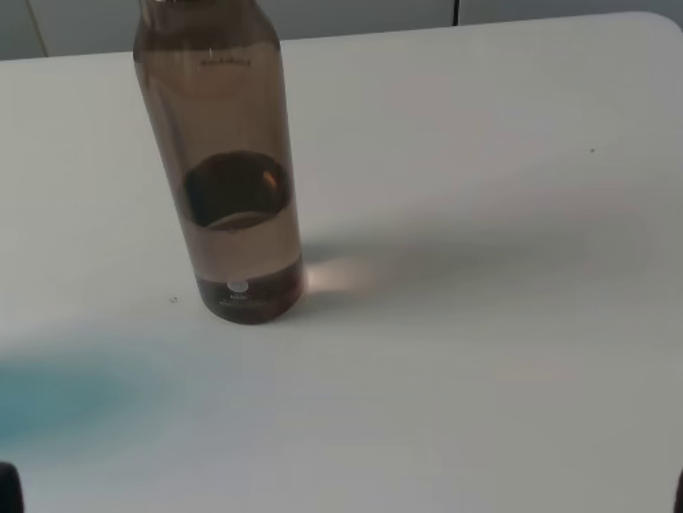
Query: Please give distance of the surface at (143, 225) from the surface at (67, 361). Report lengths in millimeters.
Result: ~97 mm
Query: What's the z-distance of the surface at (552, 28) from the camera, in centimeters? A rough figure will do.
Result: About 58 cm from the camera.
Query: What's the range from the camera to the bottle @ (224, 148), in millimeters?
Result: 323 mm or so.
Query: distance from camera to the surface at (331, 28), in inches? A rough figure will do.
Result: Around 28 in.
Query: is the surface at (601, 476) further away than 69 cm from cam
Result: Nope.
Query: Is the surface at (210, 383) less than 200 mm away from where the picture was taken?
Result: Nope.
